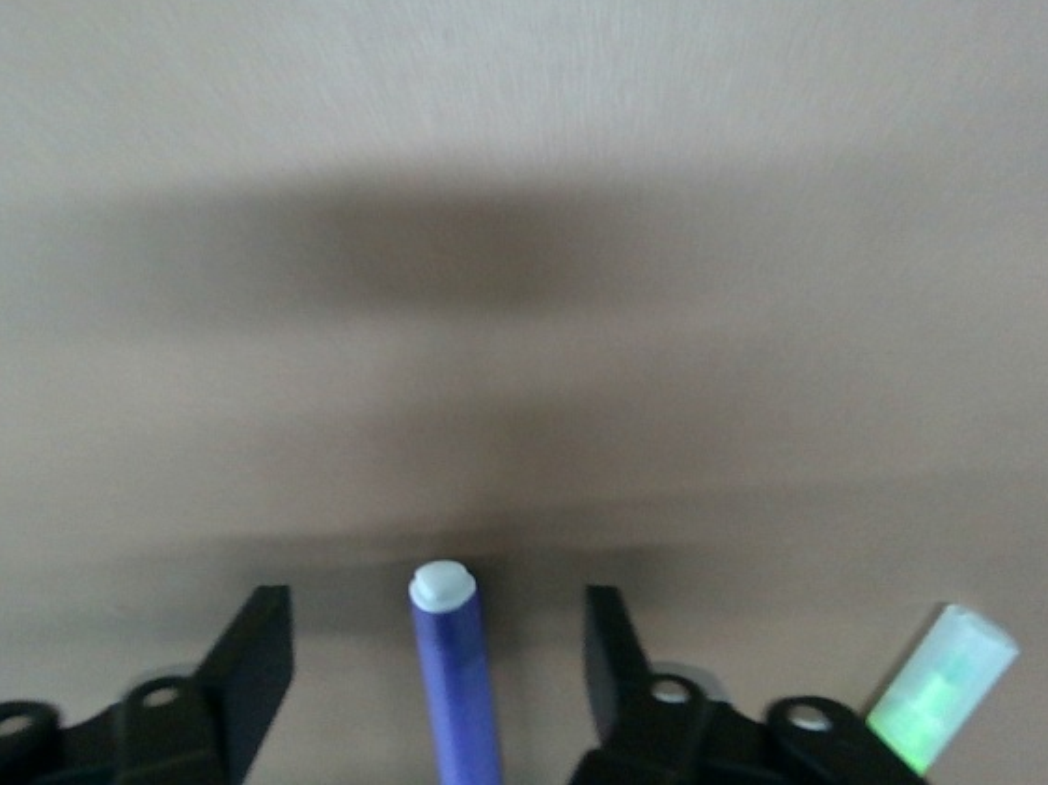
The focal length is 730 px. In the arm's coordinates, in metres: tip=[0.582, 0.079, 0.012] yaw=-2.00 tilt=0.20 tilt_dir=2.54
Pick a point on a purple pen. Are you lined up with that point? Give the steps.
Purple pen: pixel (452, 672)
Where the gripper would land: (436, 614)
Gap right in the picture ≈ 0.003 m
Gap up in the picture ≈ -0.017 m
Picture right, in the arm's axes = (cos(yaw), sin(yaw)) = (cos(-2.00), sin(-2.00)) = (-0.416, -0.909)
Picture up, in the arm's axes = (-sin(yaw), cos(yaw)) = (0.909, -0.416)
Move = gap right × picture right + gap up × picture up = 0.003 × (-0.416, -0.909) + (-0.017) × (0.909, -0.416) = (-0.017, 0.004) m
New position = tip + move = (0.582, 0.079) + (-0.017, 0.004) = (0.565, 0.083) m
Distance to move = √((-0.017)² + 0.004²) = 0.017 m
Lined up (within 0.02 m)? 0.017 < 0.02, so yes
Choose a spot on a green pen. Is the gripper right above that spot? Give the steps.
Green pen: pixel (942, 687)
Where the gripper would land: (436, 614)
Gap right in the picture ≈ 0.121 m
Gap up in the picture ≈ -0.025 m
Picture right, in the arm's axes = (cos(yaw), sin(yaw)) = (cos(-2.00), sin(-2.00)) = (-0.416, -0.909)
Picture up, in the arm's axes = (-sin(yaw), cos(yaw)) = (0.909, -0.416)
Move = gap right × picture right + gap up × picture up = 0.121 × (-0.416, -0.909) + (-0.025) × (0.909, -0.416) = (-0.073, -0.100) m
New position = tip + move = (0.582, 0.079) + (-0.073, -0.100) = (0.509, -0.021) m
Distance to move = √((-0.073)² + (-0.100)²) = 0.124 m
Lined up (within 0.02 m)? 0.124 ≥ 0.02, so no
